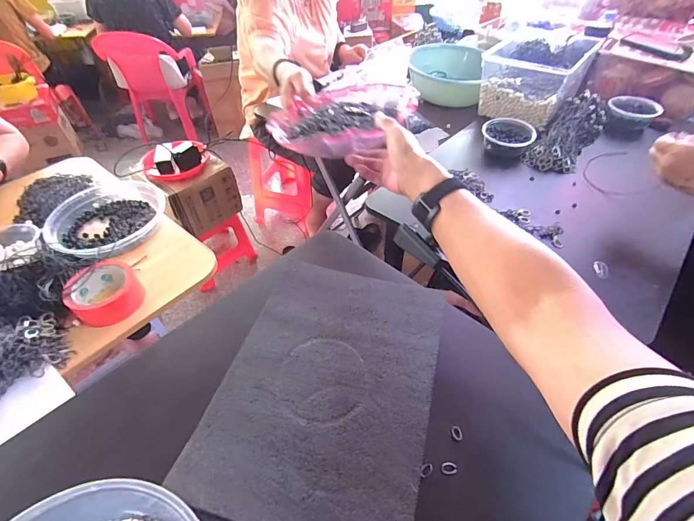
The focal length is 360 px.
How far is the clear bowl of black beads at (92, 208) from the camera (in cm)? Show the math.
Edges: (44, 240), (165, 200)
Real size: about 25.2 cm
Size in pixels = sqrt((165 - 44)^2 + (240 - 200)^2) = 127 px
Depth = focal length * real size / size in pixels = 360 * 25.2 / 127 = 71.4 cm
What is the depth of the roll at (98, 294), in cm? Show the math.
Edges: (70, 311), (135, 273)
Real size: about 12.0 cm
Size in pixels = sqrt((135 - 70)^2 + (311 - 273)^2) = 75 px
Depth = focal length * real size / size in pixels = 360 * 12.0 / 75 = 57.6 cm
